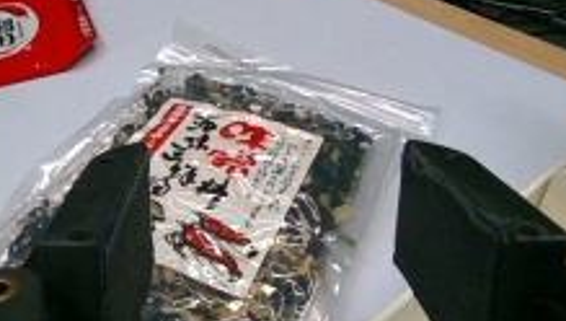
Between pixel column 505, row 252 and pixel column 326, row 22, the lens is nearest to pixel column 505, row 252.
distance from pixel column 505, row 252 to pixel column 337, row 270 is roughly 19.8 centimetres
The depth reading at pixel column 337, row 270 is 26.8 centimetres.
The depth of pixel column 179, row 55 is 39.8 centimetres.
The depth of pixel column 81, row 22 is 43.9 centimetres.
